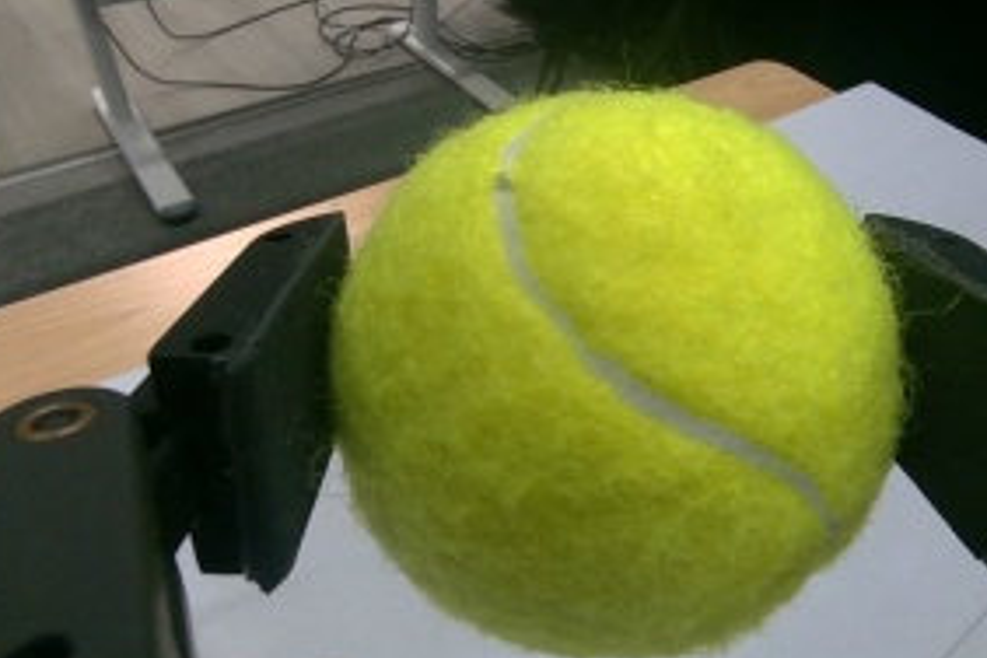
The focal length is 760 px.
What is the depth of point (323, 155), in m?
1.705
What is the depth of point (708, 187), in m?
0.080
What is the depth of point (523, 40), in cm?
218.4
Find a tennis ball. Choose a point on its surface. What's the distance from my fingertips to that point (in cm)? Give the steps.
Where the fingertips would meet: at (585, 299), depth ≈ 10.8 cm
Tennis ball: at (617, 379), depth ≈ 7.3 cm
Ahead = object depth - fingertip depth = 7.3 - 10.8 = -3.5 cm
Right of the fingertips ≈ 0.2 cm
Down from the fingertips ≈ 0.9 cm
Total distance = sqrt(ahead^2 + right^2 + down^2) = sqrt((-3.5)^2 + 0.2^2 + 0.9^2) = 3.6 cm
